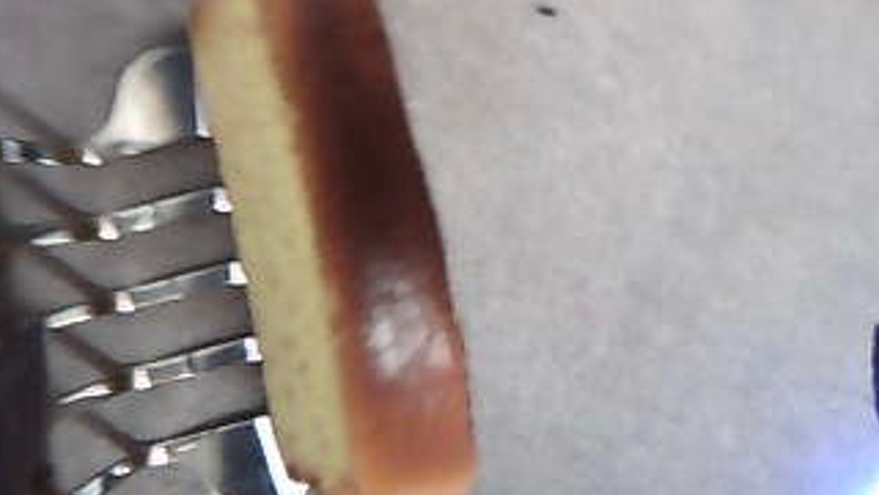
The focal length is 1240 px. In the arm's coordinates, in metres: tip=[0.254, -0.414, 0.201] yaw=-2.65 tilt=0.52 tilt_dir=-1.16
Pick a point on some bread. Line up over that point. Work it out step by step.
Bread: pixel (336, 221)
Spot straight below the gripper: (448, 345)
Gap right in the image: about -0.016 m
Gap up in the image: about 0.017 m
Image right, in the arm's axes = (cos(yaw), sin(yaw)) = (cos(-2.65), sin(-2.65)) = (-0.882, -0.472)
Image up, in the arm's axes = (-sin(yaw), cos(yaw)) = (0.472, -0.882)
Move = gap right * image right + gap up * image up = -0.016 * (-0.882, -0.472) + 0.017 * (0.472, -0.882) = (0.022, -0.007) m
Goal = tip + move = (0.254, -0.414) + (0.022, -0.007) = (0.276, -0.421) m
Length of the move = sqrt(0.022^2 + (-0.007)^2) = 0.023 m
Lined up already (within 0.02 m)? 0.023 >= 0.02, so no
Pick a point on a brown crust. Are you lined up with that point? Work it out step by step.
Brown crust: pixel (396, 336)
Spot straight below the gripper: (448, 345)
Gap right in the image: about -0.007 m
Gap up in the image: about 0.002 m
Image right, in the arm's axes = (cos(yaw), sin(yaw)) = (cos(-2.65), sin(-2.65)) = (-0.882, -0.472)
Image up, in the arm's axes = (-sin(yaw), cos(yaw)) = (0.472, -0.882)
Move = gap right * image right + gap up * image up = -0.007 * (-0.882, -0.472) + 0.002 * (0.472, -0.882) = (0.007, 0.002) m
Goal = tip + move = (0.254, -0.414) + (0.007, 0.002) = (0.261, -0.412) m
Length of the move = sqrt(0.007^2 + 0.002^2) = 0.007 m
Lined up (within 0.02 m)? 0.007 < 0.02, so yes
